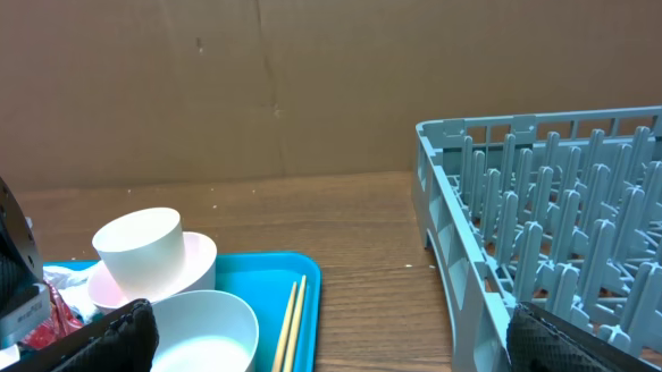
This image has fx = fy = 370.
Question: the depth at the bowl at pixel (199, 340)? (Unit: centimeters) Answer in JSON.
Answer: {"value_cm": 31.5}

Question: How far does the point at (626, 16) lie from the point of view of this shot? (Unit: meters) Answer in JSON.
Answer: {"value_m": 0.510}

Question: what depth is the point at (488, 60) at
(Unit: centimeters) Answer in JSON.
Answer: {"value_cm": 54.8}

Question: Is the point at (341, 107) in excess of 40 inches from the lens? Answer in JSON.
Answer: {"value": false}

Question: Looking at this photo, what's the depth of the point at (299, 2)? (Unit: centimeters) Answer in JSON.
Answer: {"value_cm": 52.9}

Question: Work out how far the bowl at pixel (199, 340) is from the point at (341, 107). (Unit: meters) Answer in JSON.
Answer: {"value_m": 0.402}

